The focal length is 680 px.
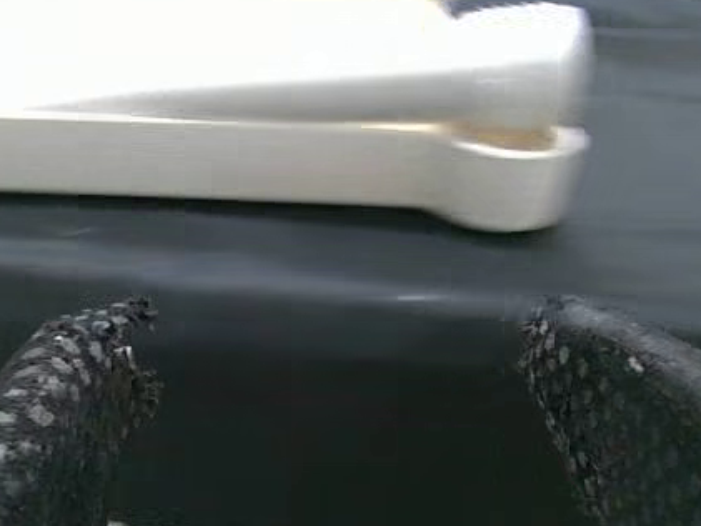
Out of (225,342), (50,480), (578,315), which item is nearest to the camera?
(50,480)

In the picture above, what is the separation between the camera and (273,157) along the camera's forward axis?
259mm

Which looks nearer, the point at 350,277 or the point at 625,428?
the point at 625,428

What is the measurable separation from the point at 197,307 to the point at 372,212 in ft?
0.28

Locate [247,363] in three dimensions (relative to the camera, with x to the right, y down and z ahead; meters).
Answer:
(-0.034, 0.034, 0.220)

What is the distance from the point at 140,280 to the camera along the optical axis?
22.3cm

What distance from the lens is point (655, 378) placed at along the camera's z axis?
3.04 inches

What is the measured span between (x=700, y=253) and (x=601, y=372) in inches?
8.13

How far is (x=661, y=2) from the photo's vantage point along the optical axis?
2.538 ft

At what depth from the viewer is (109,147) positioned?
261mm

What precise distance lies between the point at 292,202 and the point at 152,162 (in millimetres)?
58

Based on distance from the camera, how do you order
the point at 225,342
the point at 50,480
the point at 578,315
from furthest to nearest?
the point at 225,342, the point at 578,315, the point at 50,480

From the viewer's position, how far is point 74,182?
0.27 m

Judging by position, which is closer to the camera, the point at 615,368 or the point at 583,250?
the point at 615,368

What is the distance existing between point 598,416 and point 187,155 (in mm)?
208

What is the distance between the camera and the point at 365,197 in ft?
0.86

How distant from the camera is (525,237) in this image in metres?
0.26

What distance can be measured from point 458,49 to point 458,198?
53 mm

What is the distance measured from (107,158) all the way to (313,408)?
5.12 inches

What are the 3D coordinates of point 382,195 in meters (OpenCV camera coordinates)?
(0.012, -0.025, 0.262)

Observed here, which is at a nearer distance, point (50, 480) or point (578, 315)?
point (50, 480)

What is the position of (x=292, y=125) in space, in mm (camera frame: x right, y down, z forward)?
(-22, -51, 254)

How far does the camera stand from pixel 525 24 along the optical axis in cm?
24.4
